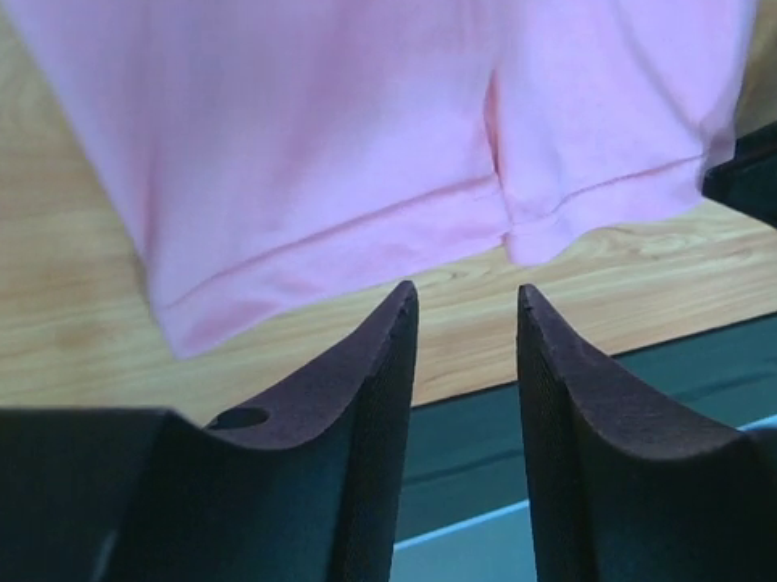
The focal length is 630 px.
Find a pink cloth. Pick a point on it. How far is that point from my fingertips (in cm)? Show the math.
Where the fingertips would meet: pixel (465, 302), depth ≈ 14.9 cm
Pink cloth: pixel (350, 57), depth ≈ 17.8 cm
Forward = object depth - fingertip depth = 17.8 - 14.9 = 2.9 cm
Right of the fingertips ≈ -3.3 cm
Down from the fingertips ≈ -6.5 cm
Total distance = sqrt(forward^2 + right^2 + down^2) = sqrt(2.9^2 + (-3.3)^2 + (-6.5)^2) = 7.8 cm
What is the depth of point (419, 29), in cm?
18.1
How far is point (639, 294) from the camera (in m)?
0.31
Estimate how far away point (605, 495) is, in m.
0.05
